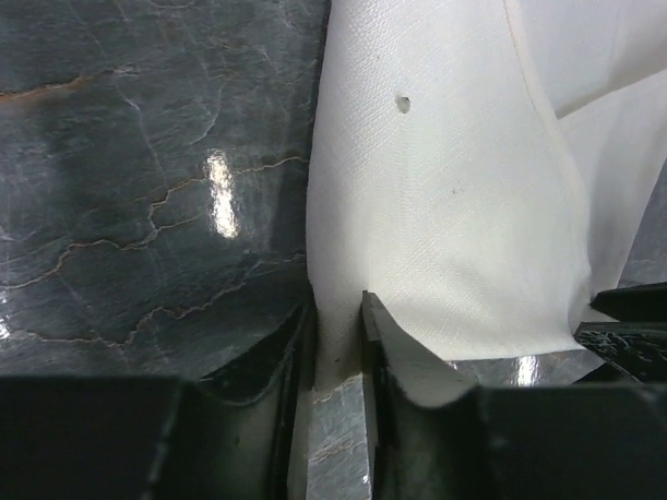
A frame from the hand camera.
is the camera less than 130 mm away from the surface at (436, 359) Yes.
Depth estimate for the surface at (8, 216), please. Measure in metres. Around 0.103 m.
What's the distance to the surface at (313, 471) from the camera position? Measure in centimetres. Around 17.2 cm.
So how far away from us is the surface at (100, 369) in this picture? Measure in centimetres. Around 12.1 cm.
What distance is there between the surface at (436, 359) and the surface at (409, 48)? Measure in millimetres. Around 110 mm.
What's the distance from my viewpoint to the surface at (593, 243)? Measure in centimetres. Around 23.8 cm.
